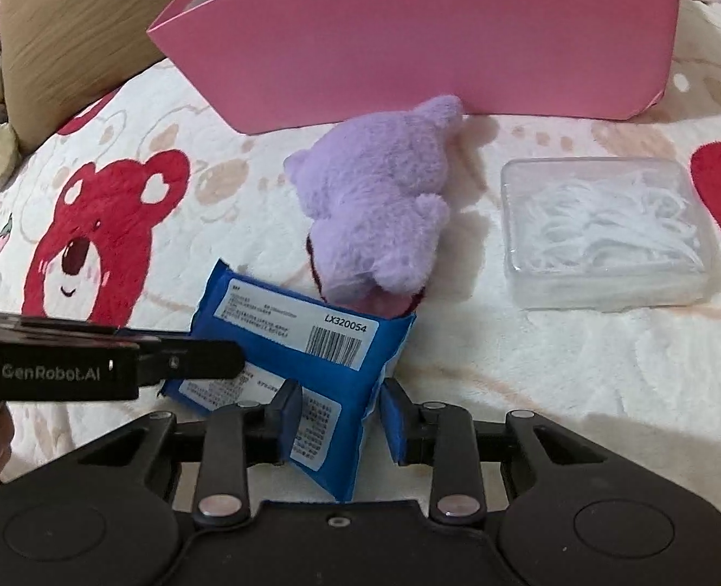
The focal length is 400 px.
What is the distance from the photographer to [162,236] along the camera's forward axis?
0.25 metres

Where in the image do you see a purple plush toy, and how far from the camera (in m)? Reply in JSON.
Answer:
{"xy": [379, 205], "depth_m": 0.163}

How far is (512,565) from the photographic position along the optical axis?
0.04 meters

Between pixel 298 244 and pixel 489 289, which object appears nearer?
pixel 489 289

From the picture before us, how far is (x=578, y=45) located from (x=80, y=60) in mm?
559

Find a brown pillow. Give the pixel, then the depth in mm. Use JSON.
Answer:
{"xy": [86, 4], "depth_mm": 309}

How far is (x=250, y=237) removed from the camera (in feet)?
0.73

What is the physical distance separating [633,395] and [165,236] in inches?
11.02

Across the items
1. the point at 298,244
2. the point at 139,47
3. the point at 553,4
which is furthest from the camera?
the point at 139,47

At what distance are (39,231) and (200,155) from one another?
0.835 feet

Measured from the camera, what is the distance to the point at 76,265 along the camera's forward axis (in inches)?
11.10

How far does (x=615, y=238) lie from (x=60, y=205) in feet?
1.59

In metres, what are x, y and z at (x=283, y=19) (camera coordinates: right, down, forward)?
(-0.036, -0.135, 0.164)

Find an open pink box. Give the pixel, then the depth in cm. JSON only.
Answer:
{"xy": [449, 42], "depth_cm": 16.2}

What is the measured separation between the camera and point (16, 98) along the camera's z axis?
415 mm

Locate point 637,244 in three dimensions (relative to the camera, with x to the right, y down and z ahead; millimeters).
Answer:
(107, -19, 128)

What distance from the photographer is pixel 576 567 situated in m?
0.04

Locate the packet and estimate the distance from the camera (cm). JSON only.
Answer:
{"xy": [335, 356], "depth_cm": 13.4}

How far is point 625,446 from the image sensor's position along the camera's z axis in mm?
115

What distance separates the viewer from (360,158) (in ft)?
0.57

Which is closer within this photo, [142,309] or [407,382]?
[407,382]
